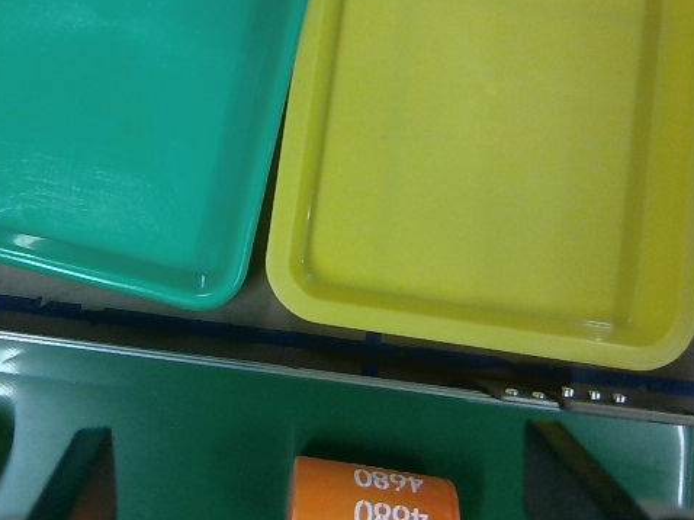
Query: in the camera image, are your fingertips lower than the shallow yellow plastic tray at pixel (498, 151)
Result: yes
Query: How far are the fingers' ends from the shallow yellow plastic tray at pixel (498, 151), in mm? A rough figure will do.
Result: 323
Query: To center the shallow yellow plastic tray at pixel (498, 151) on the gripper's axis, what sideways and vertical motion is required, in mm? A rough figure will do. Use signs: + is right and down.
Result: [139, -55]
